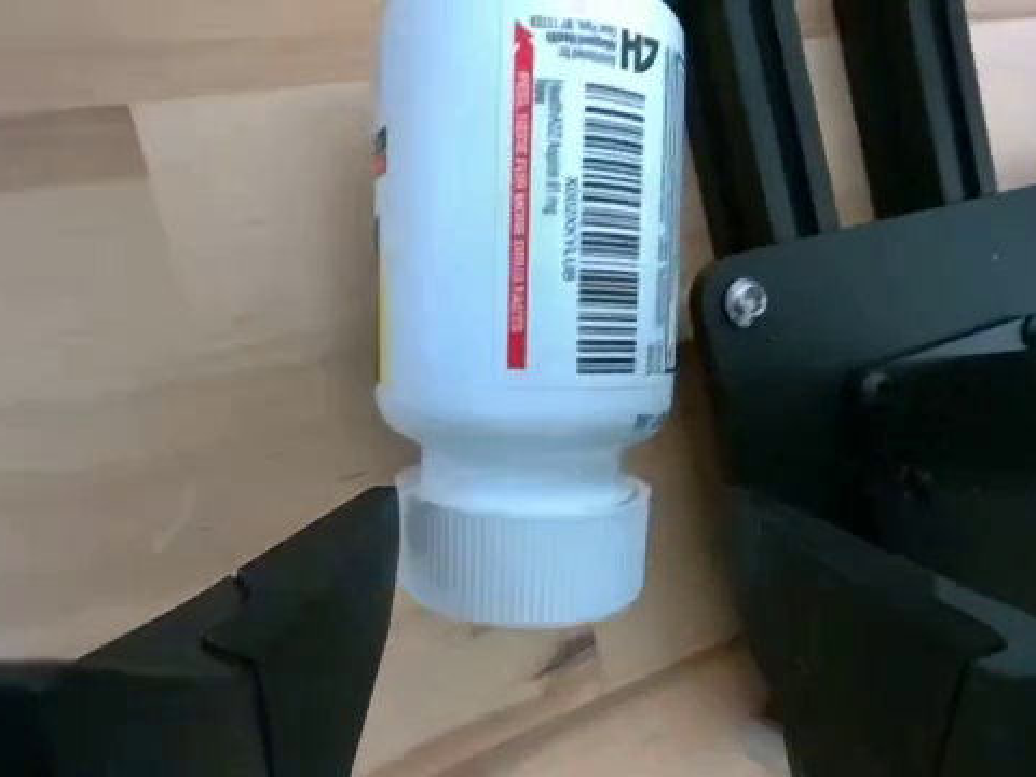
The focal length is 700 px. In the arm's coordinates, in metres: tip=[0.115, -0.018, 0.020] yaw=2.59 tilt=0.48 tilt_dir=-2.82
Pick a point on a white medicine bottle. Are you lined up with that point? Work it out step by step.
White medicine bottle: pixel (529, 238)
Spot straight below the gripper: (569, 511)
Error right in the picture ~ -0.010 m
Error up in the picture ~ 0.041 m
Picture right, in the arm's axes = (cos(yaw), sin(yaw)) = (cos(2.59), sin(2.59)) = (-0.852, 0.524)
Picture up, in the arm's axes = (-sin(yaw), cos(yaw)) = (-0.524, -0.852)
Move = error right * picture right + error up * picture up = -0.010 * (-0.852, 0.524) + 0.041 * (-0.524, -0.852) = (-0.013, -0.040) m
Target = tip + move = (0.115, -0.018) + (-0.013, -0.040) = (0.102, -0.058) m
Length of the move = sqrt((-0.013)**2 + (-0.040)**2) = 0.042 m
Lined up (within 0.02 m)? 0.042 >= 0.02, so no
